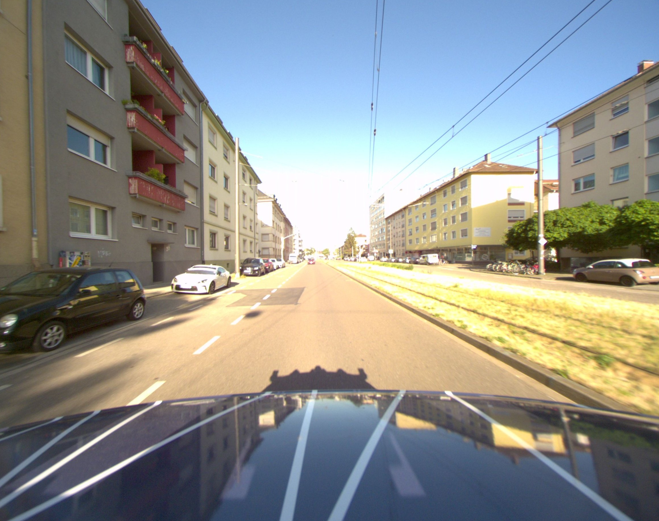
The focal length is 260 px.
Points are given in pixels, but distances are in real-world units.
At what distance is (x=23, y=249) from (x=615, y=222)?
98.9 ft

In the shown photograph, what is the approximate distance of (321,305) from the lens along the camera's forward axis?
8.96m

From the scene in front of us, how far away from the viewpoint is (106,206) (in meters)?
10.6

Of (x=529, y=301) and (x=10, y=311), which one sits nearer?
(x=10, y=311)

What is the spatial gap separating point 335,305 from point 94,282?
6.48 metres

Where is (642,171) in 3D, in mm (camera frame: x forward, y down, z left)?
(21951, -7033, -24577)

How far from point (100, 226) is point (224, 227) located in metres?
14.5

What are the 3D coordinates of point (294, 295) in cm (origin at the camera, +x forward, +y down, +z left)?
(1175, 157, 161)

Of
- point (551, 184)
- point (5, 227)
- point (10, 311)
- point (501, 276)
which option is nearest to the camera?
point (10, 311)

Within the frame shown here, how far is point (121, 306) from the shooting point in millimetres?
6225

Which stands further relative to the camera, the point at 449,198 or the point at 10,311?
the point at 449,198

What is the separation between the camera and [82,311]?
5.05 m

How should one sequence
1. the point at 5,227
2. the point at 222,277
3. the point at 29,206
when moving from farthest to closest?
the point at 222,277 → the point at 29,206 → the point at 5,227

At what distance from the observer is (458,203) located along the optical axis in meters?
48.1

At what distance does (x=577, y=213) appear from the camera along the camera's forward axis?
72.9 feet

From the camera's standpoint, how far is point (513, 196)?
4426 centimetres

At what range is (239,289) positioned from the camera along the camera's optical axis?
1427cm

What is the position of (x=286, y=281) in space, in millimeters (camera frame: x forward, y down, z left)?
(17877, 1490, 3070)

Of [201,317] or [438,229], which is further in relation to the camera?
[438,229]

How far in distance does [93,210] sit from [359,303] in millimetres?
11476

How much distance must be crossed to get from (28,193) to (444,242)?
2205 inches

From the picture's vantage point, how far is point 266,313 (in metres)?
8.07

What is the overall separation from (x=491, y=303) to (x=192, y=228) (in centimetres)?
1879
